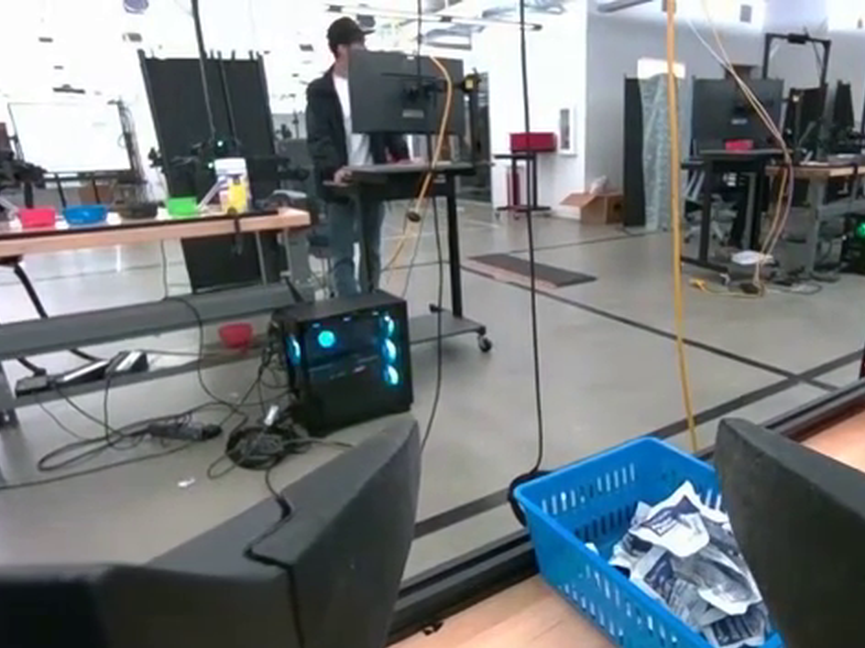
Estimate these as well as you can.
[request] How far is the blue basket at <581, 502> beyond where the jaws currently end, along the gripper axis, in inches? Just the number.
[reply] 7.9
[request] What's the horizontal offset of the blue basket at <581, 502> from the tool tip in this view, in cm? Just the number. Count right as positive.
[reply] 3.1
